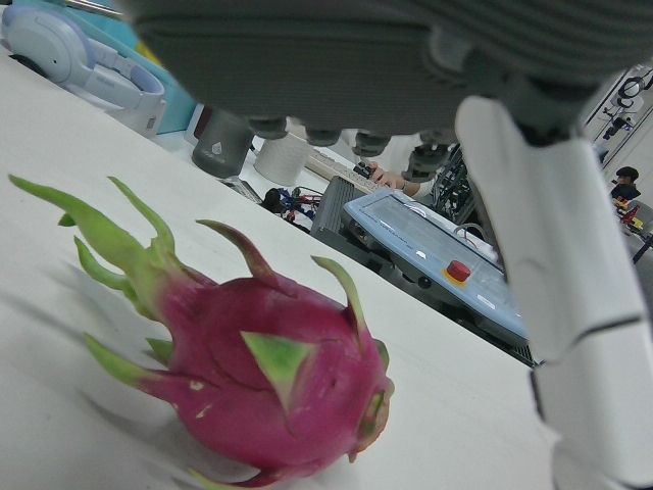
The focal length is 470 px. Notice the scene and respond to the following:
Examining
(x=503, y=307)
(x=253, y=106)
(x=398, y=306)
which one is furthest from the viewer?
(x=503, y=307)

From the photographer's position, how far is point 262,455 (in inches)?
8.88

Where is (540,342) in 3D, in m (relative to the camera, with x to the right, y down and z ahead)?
(0.033, 0.015, 0.073)

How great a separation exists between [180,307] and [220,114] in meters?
0.53

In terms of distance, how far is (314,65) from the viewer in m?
0.08

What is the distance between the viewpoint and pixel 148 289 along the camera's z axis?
0.784 ft

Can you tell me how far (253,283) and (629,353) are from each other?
20.0cm

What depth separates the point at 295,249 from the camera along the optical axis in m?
0.50

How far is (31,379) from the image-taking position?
0.795 feet

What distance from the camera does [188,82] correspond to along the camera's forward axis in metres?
0.09

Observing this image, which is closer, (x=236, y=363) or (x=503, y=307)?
(x=236, y=363)

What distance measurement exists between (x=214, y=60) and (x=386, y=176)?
3.611 feet

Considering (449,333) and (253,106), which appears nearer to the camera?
(253,106)

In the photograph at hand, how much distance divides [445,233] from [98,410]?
62.4 centimetres

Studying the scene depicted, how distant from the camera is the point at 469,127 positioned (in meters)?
0.08

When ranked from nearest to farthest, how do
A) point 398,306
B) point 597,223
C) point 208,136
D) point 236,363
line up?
point 597,223 < point 236,363 < point 398,306 < point 208,136

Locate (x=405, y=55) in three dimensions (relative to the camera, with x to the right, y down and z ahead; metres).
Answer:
(0.013, -0.031, 0.077)

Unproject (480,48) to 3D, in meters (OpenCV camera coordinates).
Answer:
(0.022, -0.028, 0.067)

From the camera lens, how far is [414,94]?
0.281ft

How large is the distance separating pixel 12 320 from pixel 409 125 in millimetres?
267

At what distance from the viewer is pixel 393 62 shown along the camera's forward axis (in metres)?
0.08

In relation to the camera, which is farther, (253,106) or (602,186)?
(253,106)
